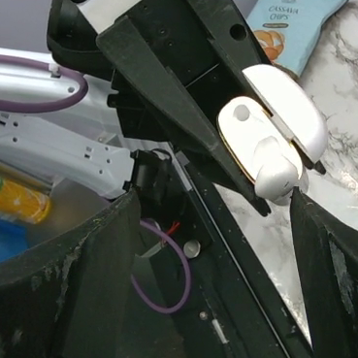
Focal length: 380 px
(1) Camera view: the earbud @ (x=278, y=176) left or right of the gripper?
A: left
B: right
Solution: B
